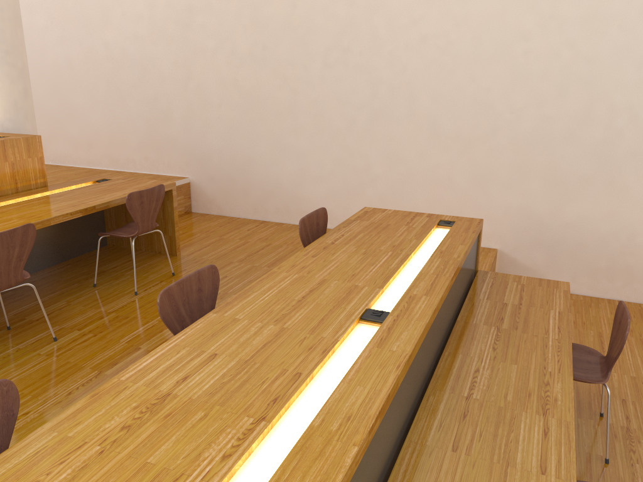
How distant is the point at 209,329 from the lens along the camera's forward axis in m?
1.92

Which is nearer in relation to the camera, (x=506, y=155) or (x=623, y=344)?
(x=623, y=344)

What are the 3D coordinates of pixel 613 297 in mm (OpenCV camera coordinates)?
(2388, 460, 4560)

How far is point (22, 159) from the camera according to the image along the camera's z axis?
3.99 meters

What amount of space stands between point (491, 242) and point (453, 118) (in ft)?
3.67

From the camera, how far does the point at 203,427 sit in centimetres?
139

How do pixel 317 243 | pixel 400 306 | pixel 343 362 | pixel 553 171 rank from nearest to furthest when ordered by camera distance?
pixel 343 362, pixel 400 306, pixel 317 243, pixel 553 171

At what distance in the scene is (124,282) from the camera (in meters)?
3.98

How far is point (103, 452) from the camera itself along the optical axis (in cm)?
130

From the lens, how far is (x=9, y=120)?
172 inches

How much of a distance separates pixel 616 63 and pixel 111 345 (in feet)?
13.0

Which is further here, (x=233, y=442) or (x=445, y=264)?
(x=445, y=264)

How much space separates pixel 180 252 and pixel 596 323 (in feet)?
10.7

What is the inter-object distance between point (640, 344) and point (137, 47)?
17.1 feet

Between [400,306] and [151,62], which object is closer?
[400,306]

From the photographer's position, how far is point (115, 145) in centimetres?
612

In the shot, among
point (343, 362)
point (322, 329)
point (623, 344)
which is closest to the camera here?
point (343, 362)

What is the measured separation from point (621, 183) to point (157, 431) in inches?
162

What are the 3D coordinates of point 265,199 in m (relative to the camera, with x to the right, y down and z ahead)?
(-0.56, -0.41, 5.57)

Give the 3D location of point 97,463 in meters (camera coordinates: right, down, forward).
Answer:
(-0.51, 0.50, 1.26)

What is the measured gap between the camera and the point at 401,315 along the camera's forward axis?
6.68 ft

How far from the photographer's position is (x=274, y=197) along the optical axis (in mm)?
5530

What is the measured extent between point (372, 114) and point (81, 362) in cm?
318
